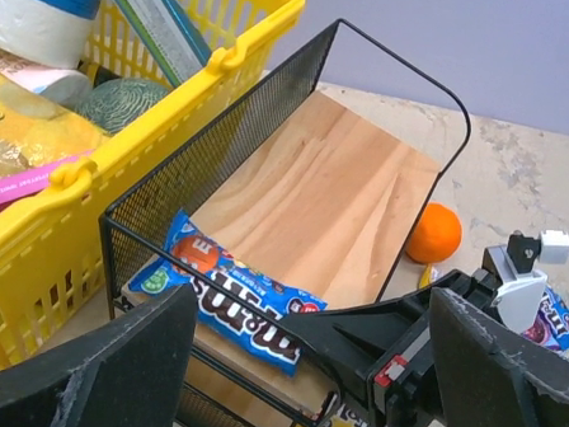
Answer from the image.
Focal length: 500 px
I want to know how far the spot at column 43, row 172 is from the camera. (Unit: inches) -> 15.1 inches
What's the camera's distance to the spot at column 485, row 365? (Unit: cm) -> 9.7 centimeters
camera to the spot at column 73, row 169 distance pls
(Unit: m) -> 0.275 meters
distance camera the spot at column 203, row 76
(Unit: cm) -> 36.8 centimeters
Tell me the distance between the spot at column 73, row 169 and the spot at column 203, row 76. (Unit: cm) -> 13.1 centimeters
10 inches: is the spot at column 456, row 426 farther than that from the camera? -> Nope
